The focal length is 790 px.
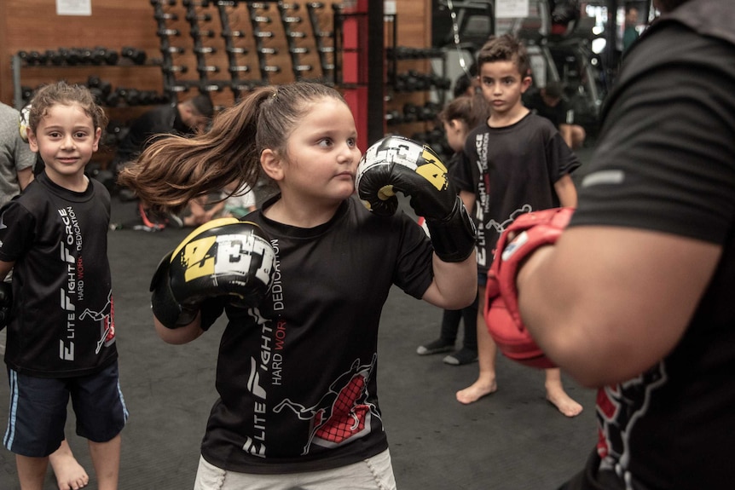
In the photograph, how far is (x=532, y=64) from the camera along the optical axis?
990 cm

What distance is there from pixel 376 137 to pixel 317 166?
19.2 ft

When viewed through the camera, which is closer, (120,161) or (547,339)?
(547,339)

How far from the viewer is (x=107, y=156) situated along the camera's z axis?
784 centimetres

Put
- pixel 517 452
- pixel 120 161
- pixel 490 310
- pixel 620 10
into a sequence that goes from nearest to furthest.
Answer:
pixel 490 310 → pixel 517 452 → pixel 120 161 → pixel 620 10

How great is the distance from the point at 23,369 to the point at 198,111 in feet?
13.3

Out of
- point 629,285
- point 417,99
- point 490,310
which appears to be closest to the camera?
point 629,285

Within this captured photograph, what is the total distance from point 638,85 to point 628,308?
21cm

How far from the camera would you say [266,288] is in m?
1.35

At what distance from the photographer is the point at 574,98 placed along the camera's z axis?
985cm

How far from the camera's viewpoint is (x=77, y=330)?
2.12 metres

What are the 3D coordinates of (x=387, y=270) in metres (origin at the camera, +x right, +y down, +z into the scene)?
(0.04, 0.05, 1.52)

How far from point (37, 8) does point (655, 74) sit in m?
7.64

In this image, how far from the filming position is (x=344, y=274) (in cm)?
148

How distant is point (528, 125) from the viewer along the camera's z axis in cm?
297

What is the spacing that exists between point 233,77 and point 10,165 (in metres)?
5.65

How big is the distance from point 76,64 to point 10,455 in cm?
545

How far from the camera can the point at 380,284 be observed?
59.6 inches

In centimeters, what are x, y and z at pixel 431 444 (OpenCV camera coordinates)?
(22, 69, 272)

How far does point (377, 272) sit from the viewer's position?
1.51 metres

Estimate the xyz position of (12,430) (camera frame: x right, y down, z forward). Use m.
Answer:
(-0.95, 0.50, 2.11)

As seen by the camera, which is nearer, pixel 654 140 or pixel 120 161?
pixel 654 140

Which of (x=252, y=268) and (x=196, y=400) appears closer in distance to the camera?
(x=252, y=268)
